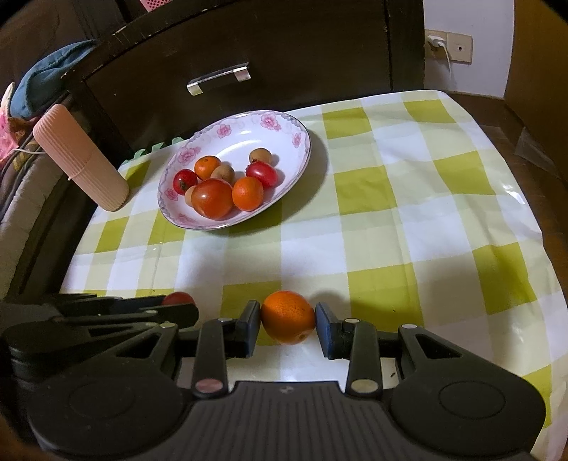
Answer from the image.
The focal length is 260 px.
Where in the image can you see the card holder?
No card holder in view, so I can't say.

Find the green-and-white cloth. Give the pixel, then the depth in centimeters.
408,220, 22.1 cm

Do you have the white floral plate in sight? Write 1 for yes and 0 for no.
1

